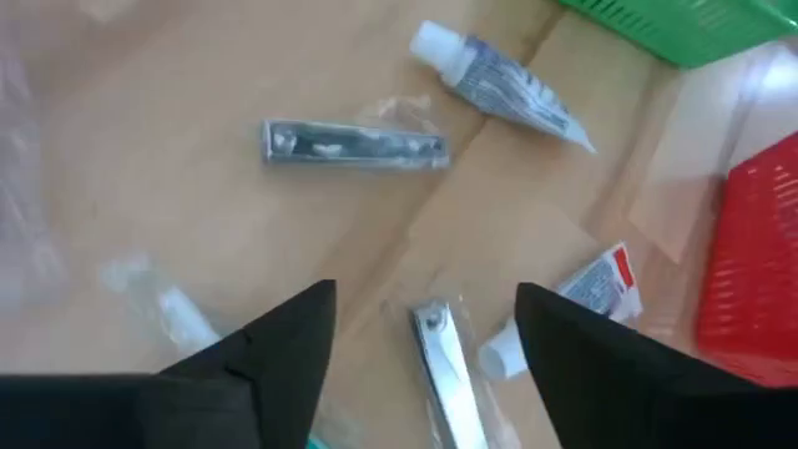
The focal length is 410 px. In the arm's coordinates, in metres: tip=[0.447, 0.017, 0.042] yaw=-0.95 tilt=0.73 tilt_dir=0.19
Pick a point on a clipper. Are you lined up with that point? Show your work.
Clipper: at (437, 356)
Where the gripper would land if it went straight down: (376, 312)
Error right in the image ≈ 0.023 m
Error up in the image ≈ -0.016 m
Image right, in the arm's axes = (cos(yaw), sin(yaw)) = (cos(-0.95), sin(-0.95)) = (0.582, -0.813)
Image up, in the arm's axes = (-sin(yaw), cos(yaw)) = (0.813, 0.582)
Move = error right × image right + error up × image up = 0.023 × (0.582, -0.813) + (-0.016) × (0.813, 0.582) = (0.000, -0.028) m
Target = tip + move = (0.447, 0.017) + (0.000, -0.028) = (0.447, -0.011) m
Distance to move = √(0.000² + (-0.028)²) = 0.028 m
Lined up (within 0.02 m)? 0.028 ≥ 0.02, so no
